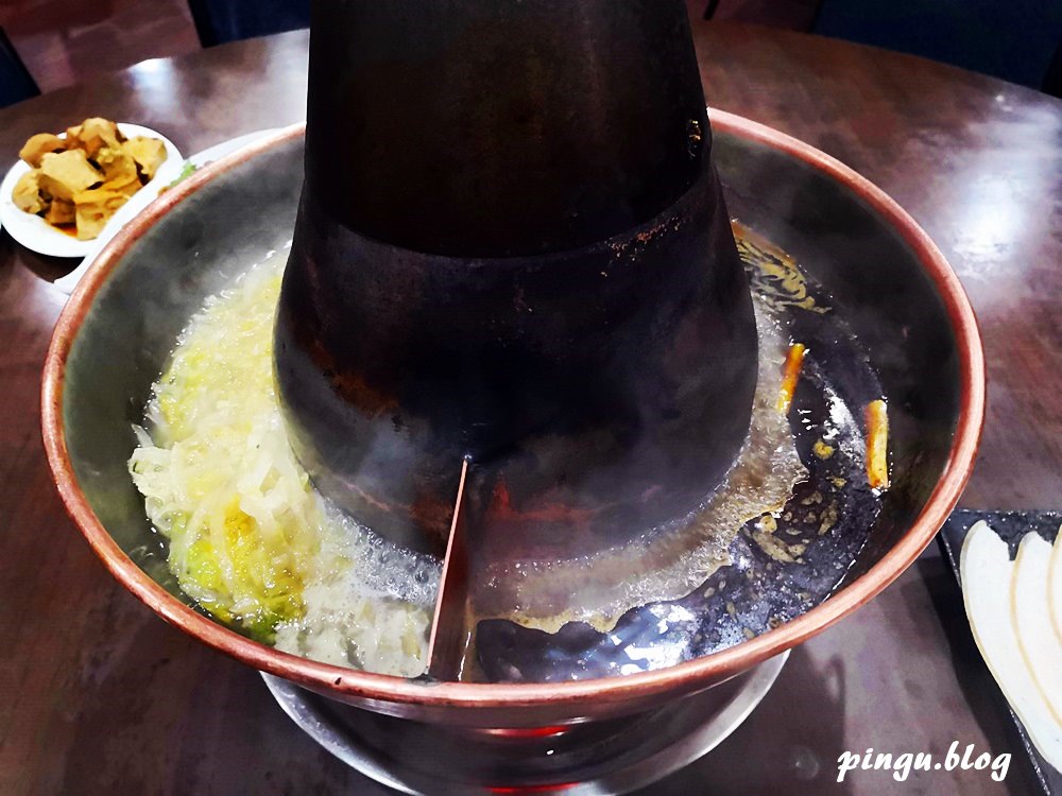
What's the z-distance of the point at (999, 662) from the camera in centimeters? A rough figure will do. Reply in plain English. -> Depth: 48 centimetres.
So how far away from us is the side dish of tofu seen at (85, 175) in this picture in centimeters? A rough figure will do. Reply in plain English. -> 72 centimetres.
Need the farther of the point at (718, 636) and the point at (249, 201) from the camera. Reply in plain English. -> Farther: the point at (249, 201)
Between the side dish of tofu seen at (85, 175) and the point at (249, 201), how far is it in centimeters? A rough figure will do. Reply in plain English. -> They're about 23 centimetres apart.
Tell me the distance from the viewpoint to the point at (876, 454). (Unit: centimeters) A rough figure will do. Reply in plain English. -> It's roughly 50 centimetres from the lens.
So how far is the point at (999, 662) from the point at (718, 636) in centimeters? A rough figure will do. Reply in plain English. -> About 13 centimetres apart.
